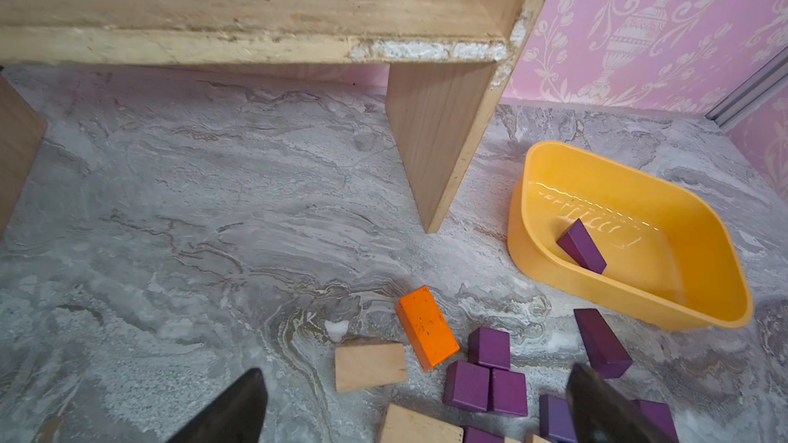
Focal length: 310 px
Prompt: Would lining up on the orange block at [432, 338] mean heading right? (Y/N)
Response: Y.

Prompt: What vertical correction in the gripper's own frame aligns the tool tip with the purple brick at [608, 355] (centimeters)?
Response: Down: 16.5 cm.

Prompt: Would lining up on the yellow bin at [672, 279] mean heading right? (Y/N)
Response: Y.

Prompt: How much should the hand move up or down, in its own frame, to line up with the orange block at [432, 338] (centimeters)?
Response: Down: 12.6 cm.

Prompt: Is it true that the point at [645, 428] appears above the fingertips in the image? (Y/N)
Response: N.

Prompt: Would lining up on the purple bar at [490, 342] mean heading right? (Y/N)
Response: Y.

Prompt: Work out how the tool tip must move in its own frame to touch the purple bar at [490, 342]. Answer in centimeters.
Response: Right: 6.4 cm, down: 13.5 cm, forward: 12.8 cm.

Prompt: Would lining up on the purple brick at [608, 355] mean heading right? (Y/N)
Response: Y.

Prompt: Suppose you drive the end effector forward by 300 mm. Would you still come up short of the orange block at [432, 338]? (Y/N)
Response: N.

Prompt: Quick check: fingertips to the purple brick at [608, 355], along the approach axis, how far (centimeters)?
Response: 13.9 cm.

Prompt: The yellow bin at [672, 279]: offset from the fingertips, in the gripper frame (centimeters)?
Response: Right: 31.4 cm, down: 16.0 cm, forward: 23.6 cm.

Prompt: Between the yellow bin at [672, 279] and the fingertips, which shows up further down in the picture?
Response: The fingertips.

